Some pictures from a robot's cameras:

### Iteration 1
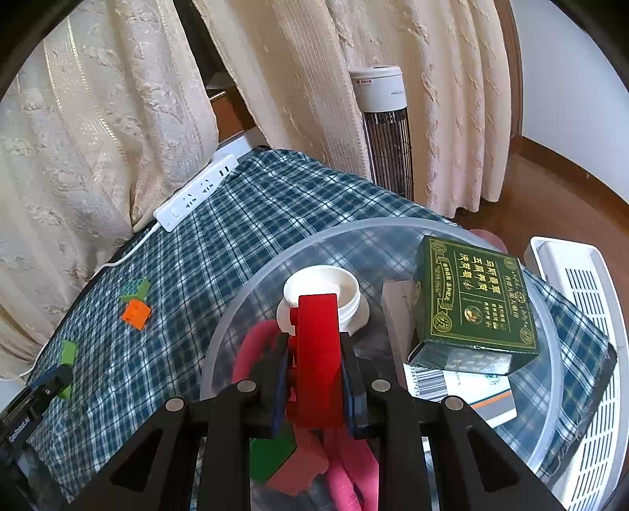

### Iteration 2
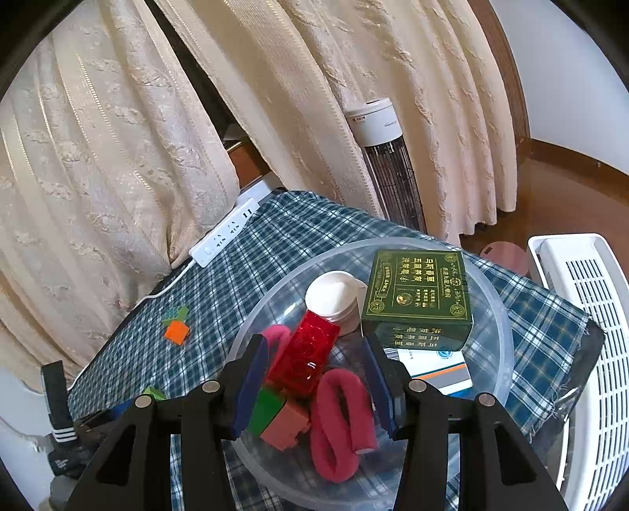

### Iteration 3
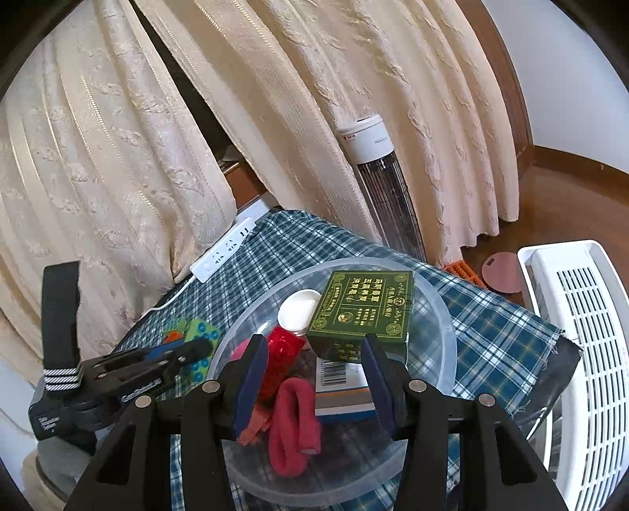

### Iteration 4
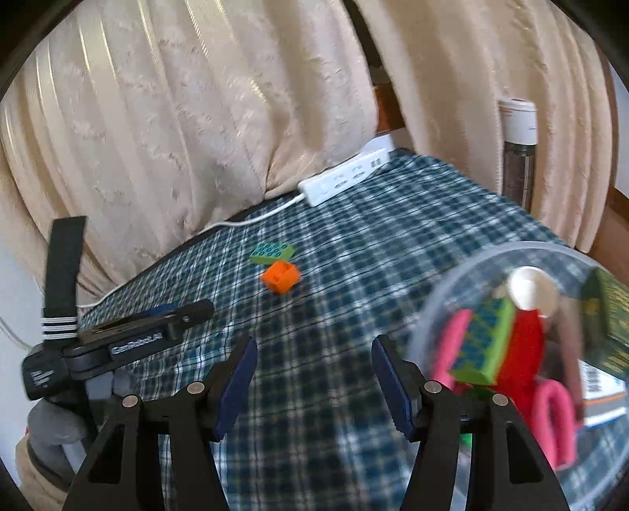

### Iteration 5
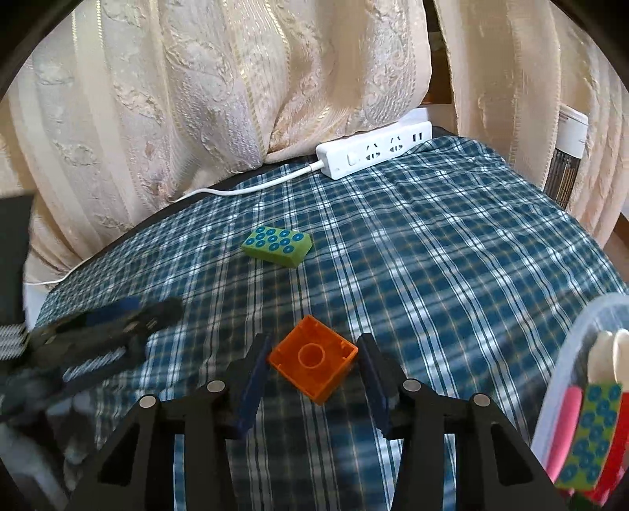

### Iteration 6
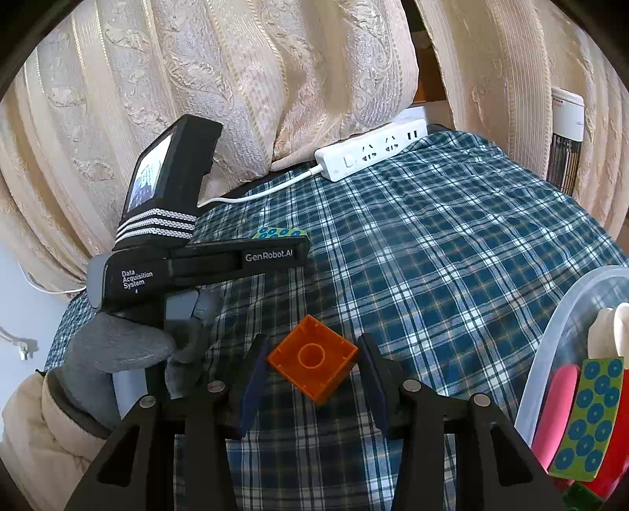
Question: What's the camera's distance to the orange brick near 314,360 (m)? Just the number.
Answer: 0.111

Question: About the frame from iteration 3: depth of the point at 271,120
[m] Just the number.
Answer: 0.473

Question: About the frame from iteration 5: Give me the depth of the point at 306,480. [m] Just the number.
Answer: 0.099

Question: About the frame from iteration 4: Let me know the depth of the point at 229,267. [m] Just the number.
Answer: 0.372

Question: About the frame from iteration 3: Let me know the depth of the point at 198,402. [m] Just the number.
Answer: 0.067

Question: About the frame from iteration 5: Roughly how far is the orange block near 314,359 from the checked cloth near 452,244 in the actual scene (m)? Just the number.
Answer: 0.149

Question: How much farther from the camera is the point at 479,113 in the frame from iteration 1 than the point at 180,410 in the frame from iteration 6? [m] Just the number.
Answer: 0.588

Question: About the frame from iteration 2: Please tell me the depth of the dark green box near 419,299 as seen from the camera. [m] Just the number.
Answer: 0.133

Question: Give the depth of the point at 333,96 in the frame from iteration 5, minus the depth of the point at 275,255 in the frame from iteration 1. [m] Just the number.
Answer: 0.039

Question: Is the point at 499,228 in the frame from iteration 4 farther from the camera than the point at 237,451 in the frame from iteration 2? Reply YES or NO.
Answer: YES

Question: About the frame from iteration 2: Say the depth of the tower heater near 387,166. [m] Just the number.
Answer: 0.543

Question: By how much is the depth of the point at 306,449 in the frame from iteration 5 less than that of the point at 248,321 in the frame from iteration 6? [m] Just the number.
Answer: 0.081

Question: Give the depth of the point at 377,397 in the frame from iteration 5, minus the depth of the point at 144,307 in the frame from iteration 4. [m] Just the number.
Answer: -0.325

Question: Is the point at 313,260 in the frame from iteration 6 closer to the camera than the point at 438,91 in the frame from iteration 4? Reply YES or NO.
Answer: YES

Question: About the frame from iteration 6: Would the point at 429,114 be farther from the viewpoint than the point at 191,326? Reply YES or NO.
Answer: YES

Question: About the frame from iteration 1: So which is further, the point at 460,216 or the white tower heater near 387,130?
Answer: point at 460,216

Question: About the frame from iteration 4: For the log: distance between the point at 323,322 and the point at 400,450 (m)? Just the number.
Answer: 0.136

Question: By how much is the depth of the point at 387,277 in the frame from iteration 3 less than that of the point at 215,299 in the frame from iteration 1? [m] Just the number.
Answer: 0.053

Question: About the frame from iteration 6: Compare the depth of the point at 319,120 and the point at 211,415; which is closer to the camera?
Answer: point at 211,415

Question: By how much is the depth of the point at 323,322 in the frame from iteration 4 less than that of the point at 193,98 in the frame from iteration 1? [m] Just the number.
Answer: 0.046

